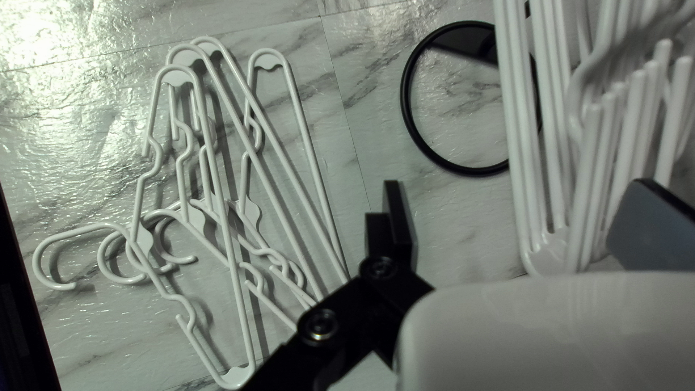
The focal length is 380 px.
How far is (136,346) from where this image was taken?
34.0 cm

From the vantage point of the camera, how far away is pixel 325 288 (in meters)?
0.37

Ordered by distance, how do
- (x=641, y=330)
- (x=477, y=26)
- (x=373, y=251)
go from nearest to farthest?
1. (x=641, y=330)
2. (x=373, y=251)
3. (x=477, y=26)

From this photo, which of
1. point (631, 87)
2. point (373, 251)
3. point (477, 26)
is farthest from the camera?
point (477, 26)

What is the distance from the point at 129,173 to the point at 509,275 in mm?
383

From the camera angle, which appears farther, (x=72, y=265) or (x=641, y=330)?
(x=72, y=265)

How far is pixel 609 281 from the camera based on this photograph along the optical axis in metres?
0.08

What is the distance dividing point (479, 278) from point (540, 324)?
0.35m

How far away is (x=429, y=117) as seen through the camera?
1.292 feet

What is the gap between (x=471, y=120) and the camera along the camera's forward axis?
1.315 ft

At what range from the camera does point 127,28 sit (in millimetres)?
345

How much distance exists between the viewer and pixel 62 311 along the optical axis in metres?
0.33

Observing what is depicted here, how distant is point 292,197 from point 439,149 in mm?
158

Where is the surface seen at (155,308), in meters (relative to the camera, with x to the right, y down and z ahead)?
(-0.173, 0.098, 0.344)

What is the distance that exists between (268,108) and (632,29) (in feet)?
0.94

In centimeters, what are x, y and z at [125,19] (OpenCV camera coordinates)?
(-20.1, -16.2, 34.5)

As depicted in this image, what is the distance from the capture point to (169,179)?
13.71 inches

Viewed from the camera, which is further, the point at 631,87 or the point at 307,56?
the point at 307,56

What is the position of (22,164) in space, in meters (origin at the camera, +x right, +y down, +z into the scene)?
(-0.278, -0.030, 0.326)

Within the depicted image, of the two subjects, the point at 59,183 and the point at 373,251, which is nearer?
the point at 373,251

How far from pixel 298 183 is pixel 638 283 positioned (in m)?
0.31

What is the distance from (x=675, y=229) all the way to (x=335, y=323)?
109mm

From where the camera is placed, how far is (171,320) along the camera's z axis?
34.6cm
